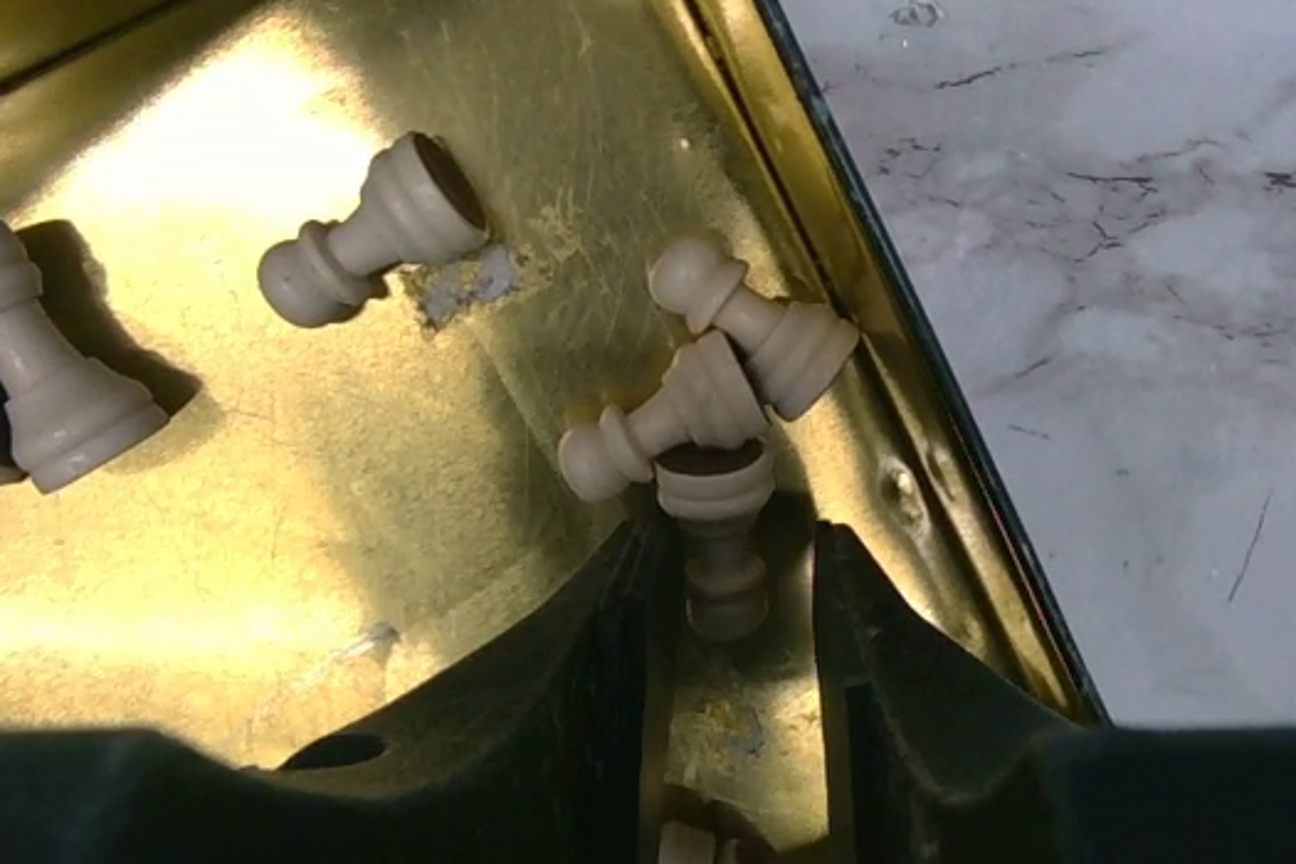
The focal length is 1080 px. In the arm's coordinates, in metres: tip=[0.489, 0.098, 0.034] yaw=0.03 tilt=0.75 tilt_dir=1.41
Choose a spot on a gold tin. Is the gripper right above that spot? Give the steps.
Gold tin: at (122, 62)
Where the gripper would land: (740, 544)
Gap right in the image ≈ -0.077 m
Gap up in the image ≈ 0.064 m
Image right, in the arm's axes = (cos(yaw), sin(yaw)) = (cos(0.03), sin(0.03)) = (1.000, 0.030)
Image up, in the arm's axes = (-sin(yaw), cos(yaw)) = (-0.030, 1.000)
Move = gap right · image right + gap up · image up = -0.077 · (1.000, 0.030) + 0.064 · (-0.030, 1.000) = (-0.079, 0.062) m
Target = tip + move = (0.489, 0.098) + (-0.079, 0.062) = (0.410, 0.160) m
Length of the move = √((-0.079)² + 0.062²) = 0.100 m
Lined up (within 0.02 m)? 0.100 ≥ 0.02, so no
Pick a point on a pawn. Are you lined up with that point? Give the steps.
Pawn: at (798, 339)
Where the gripper would land: (740, 544)
Gap right in the image ≈ 0.007 m
Gap up in the image ≈ 0.029 m
Image right, in the arm's axes = (cos(yaw), sin(yaw)) = (cos(0.03), sin(0.03)) = (1.000, 0.030)
Image up, in the arm's axes = (-sin(yaw), cos(yaw)) = (-0.030, 1.000)
Move = gap right · image right + gap up · image up = 0.007 · (1.000, 0.030) + 0.029 · (-0.030, 1.000) = (0.006, 0.029) m
Target = tip + move = (0.489, 0.098) + (0.006, 0.029) = (0.495, 0.127) m
Length of the move = √(0.006² + 0.029²) = 0.030 m
Lined up (within 0.02 m)? 0.030 ≥ 0.02, so no
